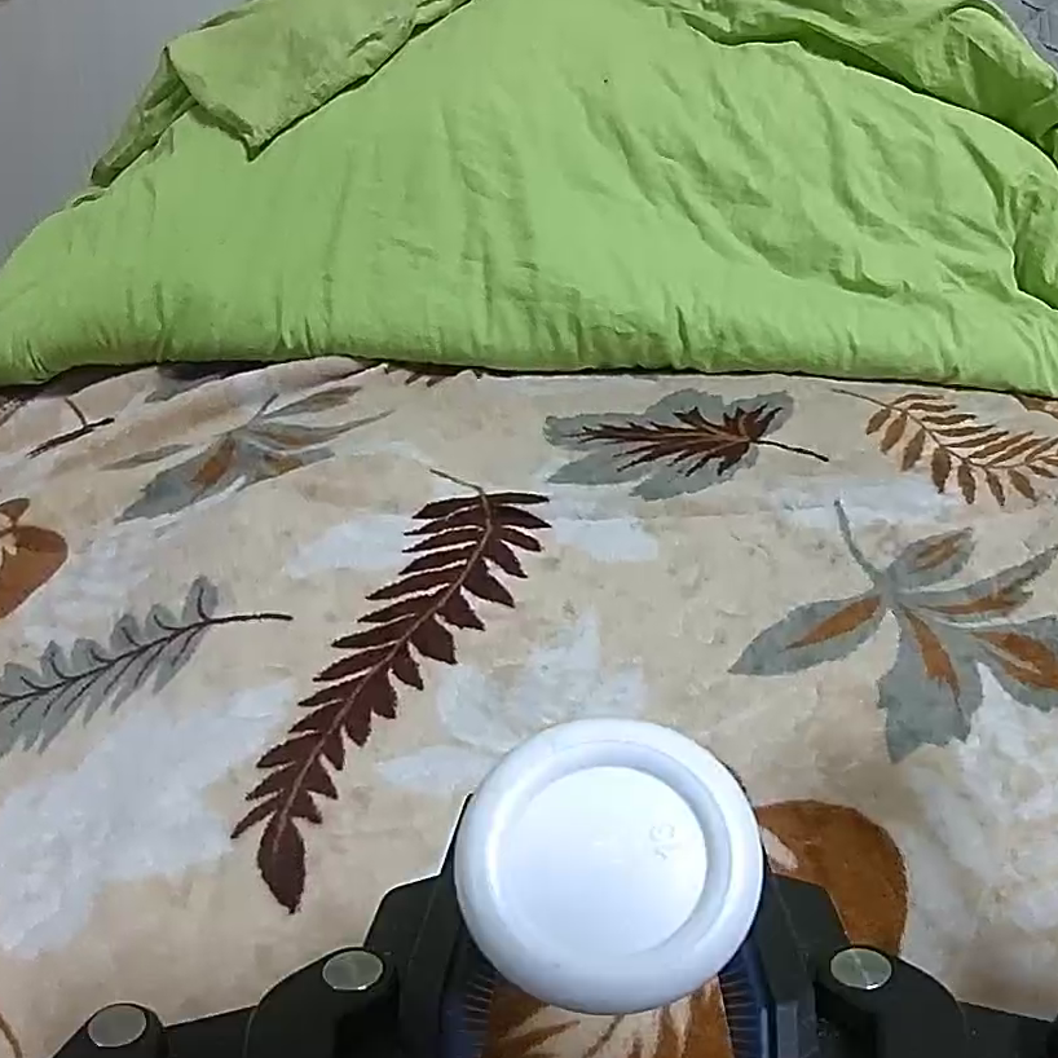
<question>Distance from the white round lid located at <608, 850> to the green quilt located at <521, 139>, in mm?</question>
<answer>580</answer>
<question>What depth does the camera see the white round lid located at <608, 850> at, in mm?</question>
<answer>73</answer>
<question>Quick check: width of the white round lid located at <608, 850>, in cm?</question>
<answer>3.0</answer>
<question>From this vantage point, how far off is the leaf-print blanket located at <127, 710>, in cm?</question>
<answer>25.7</answer>
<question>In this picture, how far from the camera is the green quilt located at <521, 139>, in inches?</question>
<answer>20.2</answer>
